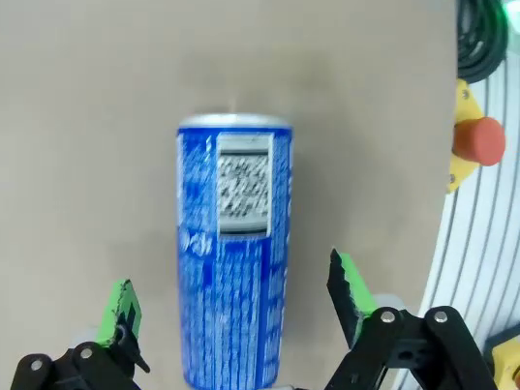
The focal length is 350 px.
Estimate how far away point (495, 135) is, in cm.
19.7
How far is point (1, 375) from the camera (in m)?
0.22
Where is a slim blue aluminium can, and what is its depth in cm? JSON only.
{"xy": [234, 157], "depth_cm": 13.1}
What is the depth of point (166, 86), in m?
0.18
